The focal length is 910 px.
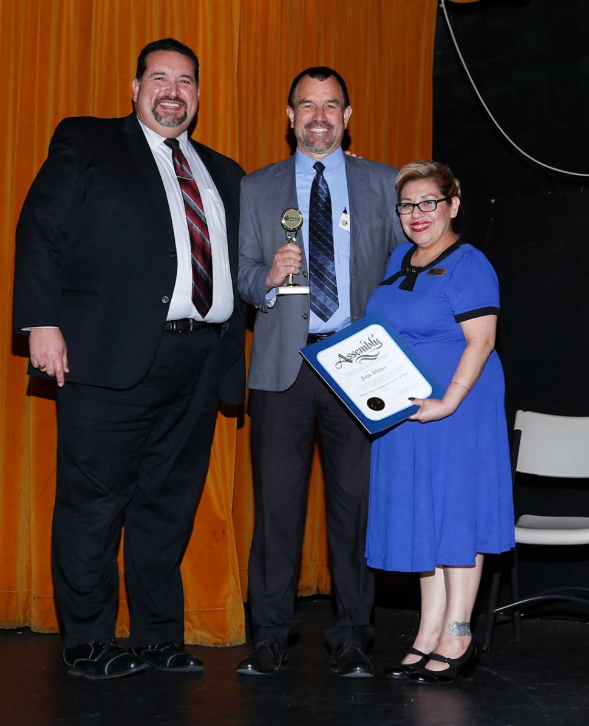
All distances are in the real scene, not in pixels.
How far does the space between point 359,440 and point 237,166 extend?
122cm

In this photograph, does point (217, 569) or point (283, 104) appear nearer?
point (217, 569)

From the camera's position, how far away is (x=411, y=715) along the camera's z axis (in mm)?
2719

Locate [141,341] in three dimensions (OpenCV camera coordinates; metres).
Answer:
(-0.52, -0.07, 3.09)

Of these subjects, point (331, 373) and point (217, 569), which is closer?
point (331, 373)

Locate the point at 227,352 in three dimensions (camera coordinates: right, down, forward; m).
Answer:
(-0.25, -0.04, 3.42)

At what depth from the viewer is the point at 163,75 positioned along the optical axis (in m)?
3.29

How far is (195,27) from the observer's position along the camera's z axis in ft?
12.6

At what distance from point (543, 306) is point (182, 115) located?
205 cm

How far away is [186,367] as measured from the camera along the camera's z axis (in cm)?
322

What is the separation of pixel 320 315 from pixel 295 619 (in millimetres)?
1103

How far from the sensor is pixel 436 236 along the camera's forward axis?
10.2 feet

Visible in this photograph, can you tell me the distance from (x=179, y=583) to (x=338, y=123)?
1783mm

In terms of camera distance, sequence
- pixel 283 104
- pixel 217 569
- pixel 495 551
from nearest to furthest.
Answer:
pixel 495 551
pixel 217 569
pixel 283 104

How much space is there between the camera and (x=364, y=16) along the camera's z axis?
15.8ft

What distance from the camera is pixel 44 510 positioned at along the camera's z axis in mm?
3680

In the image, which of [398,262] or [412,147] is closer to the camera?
[398,262]

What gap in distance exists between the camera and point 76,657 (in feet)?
10.1

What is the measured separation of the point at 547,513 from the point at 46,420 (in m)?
2.37

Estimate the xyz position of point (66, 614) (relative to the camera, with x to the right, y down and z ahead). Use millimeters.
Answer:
(-776, 856, 3102)

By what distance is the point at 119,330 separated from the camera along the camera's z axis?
3086 millimetres

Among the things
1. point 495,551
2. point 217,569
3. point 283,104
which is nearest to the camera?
point 495,551

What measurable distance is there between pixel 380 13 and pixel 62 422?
2.98m
